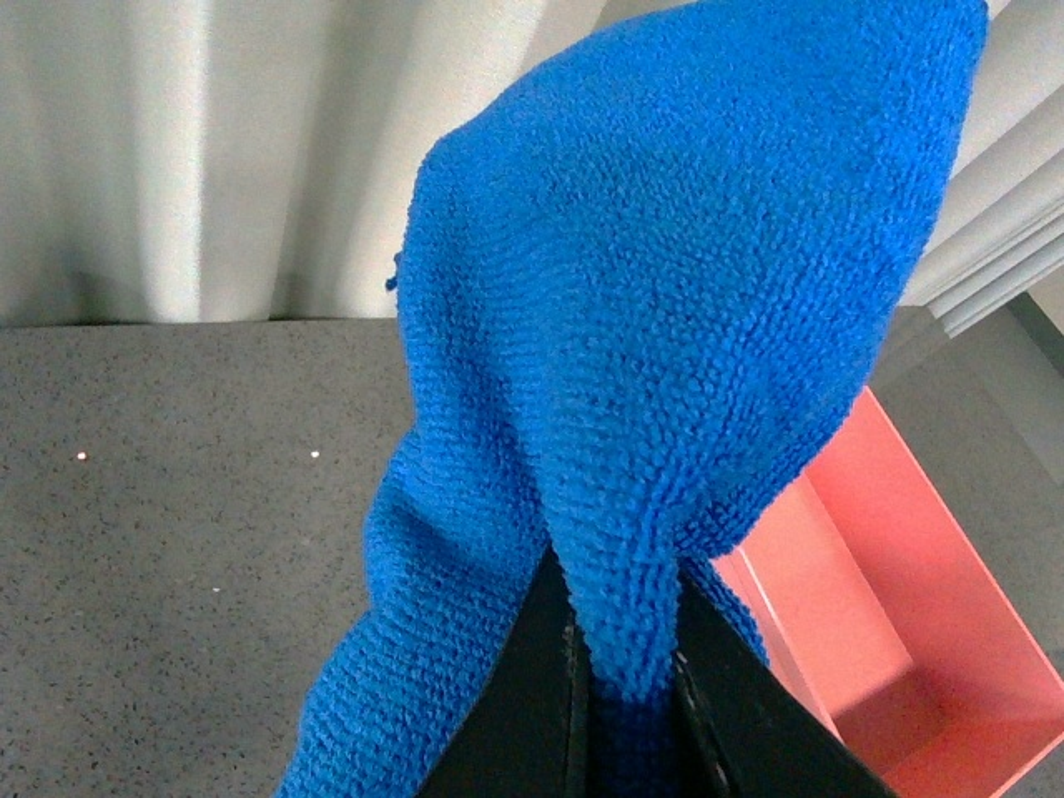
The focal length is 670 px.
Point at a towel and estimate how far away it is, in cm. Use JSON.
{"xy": [684, 333], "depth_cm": 8.6}
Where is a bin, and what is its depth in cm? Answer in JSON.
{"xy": [896, 614], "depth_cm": 58.0}
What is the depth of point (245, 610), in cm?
39.8
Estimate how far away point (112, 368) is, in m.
0.45
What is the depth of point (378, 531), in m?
0.12
